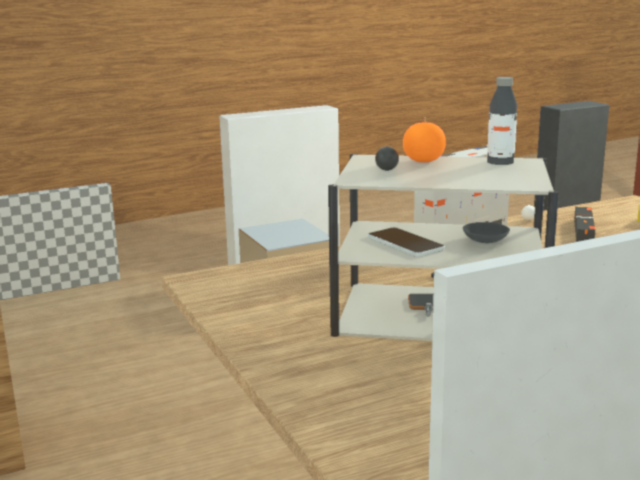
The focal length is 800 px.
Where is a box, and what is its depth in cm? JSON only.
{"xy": [584, 224], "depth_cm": 197.7}
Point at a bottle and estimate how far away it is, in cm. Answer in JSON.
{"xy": [502, 124], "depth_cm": 149.4}
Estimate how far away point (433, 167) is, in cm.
151.1
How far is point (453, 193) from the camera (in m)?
1.905
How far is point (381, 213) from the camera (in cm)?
492.5
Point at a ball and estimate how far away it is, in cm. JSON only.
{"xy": [387, 158], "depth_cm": 146.6}
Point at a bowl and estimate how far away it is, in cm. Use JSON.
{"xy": [486, 231], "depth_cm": 156.4}
